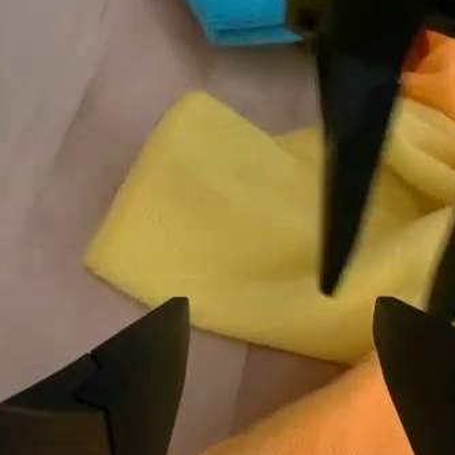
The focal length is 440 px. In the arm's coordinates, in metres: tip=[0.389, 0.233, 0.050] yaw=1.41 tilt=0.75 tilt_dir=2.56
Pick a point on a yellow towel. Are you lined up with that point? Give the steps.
Yellow towel: pixel (225, 256)
Spot straight below the gripper: (213, 336)
Error right in the image ≈ 0.001 m
Error up in the image ≈ 0.029 m
Image right, in the arm's axes = (cos(yaw), sin(yaw)) = (cos(1.41), sin(1.41)) = (0.160, 0.987)
Image up, in the arm's axes = (-sin(yaw), cos(yaw)) = (-0.987, 0.160)
Move = error right × image right + error up × image up = 0.001 × (0.160, 0.987) + 0.029 × (-0.987, 0.160) = (-0.028, 0.006) m
Target = tip + move = (0.389, 0.233) + (-0.028, 0.006) = (0.361, 0.239) m
Distance to move = √((-0.028)² + 0.006²) = 0.029 m
Lined up (within 0.02 m)? 0.029 ≥ 0.02, so no
